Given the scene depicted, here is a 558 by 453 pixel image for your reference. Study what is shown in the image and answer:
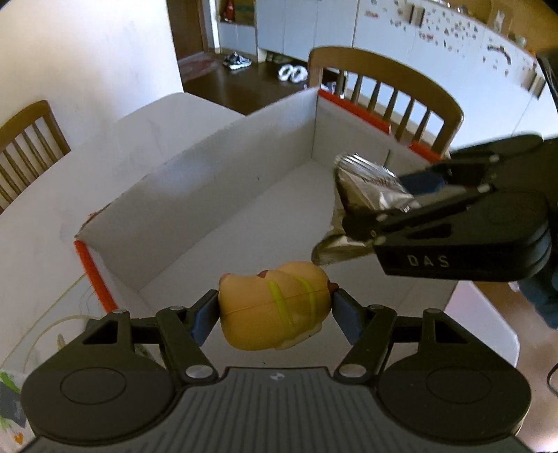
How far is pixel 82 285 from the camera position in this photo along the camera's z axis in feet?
0.802

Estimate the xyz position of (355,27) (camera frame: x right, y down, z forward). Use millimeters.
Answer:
(545, -1409, 1328)

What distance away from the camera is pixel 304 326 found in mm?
127

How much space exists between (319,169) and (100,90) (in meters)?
1.052

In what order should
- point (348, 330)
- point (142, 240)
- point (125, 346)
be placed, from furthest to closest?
point (142, 240) → point (348, 330) → point (125, 346)

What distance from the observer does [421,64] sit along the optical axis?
1.208 meters

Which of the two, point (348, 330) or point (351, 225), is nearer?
point (348, 330)

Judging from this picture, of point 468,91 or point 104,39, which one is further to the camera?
point 468,91

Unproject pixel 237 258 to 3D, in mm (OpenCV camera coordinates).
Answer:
(-40, 28, 266)

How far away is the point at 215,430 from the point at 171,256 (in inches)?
9.25

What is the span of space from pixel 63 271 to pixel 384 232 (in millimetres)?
360

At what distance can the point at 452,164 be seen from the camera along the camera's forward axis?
0.151 meters

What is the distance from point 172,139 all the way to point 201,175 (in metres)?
0.211

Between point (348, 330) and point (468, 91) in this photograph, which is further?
point (468, 91)

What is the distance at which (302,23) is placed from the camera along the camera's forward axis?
1570 mm

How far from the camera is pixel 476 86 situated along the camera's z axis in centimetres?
101.7

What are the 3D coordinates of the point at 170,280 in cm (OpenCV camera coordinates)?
(-10.9, 5.0, 25.0)

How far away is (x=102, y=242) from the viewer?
0.566 ft

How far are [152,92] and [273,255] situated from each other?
45.33 inches

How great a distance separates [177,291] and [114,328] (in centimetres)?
17.1

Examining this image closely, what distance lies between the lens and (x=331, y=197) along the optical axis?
0.308 metres

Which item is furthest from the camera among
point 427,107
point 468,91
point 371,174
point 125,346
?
point 468,91

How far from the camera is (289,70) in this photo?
76.80 inches
